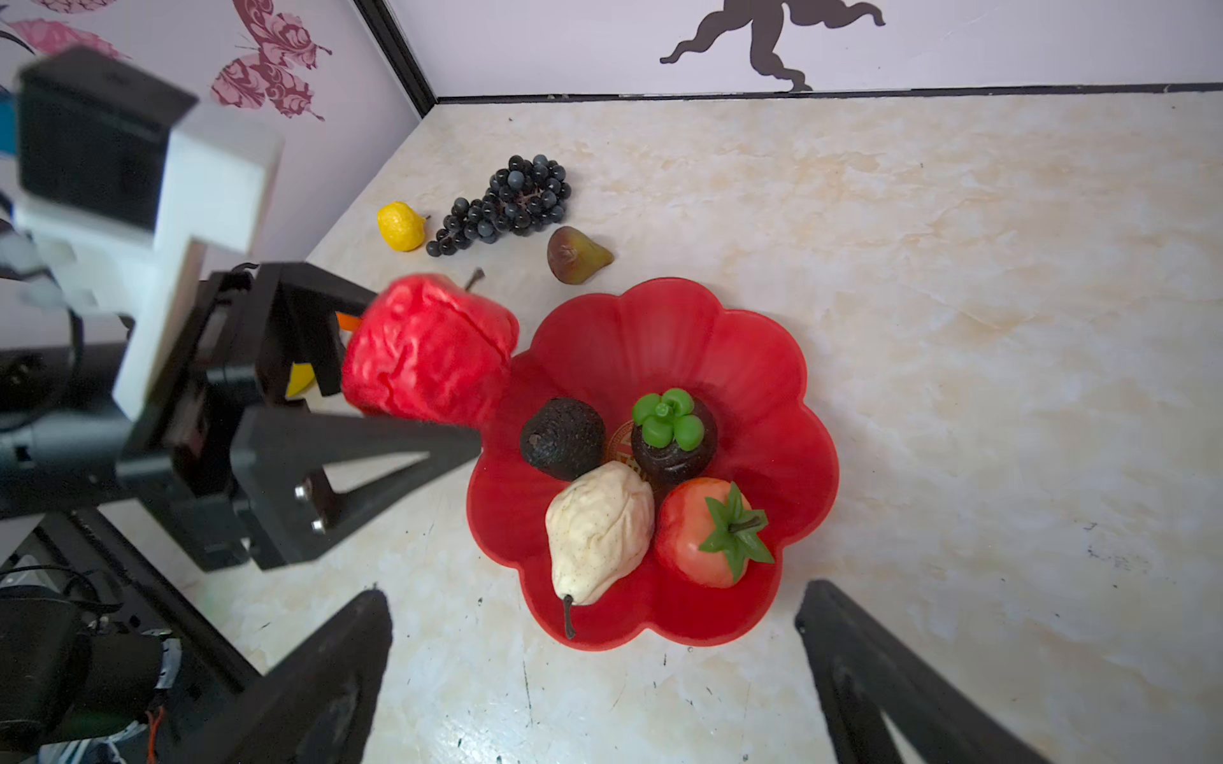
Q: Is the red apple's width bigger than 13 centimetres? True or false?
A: False
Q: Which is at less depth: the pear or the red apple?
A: The red apple
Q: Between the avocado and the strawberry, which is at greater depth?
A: The avocado
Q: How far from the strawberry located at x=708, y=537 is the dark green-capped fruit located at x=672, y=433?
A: 6.7 centimetres
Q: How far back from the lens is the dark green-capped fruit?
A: 28.8 centimetres
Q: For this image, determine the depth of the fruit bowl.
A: 30.3 centimetres
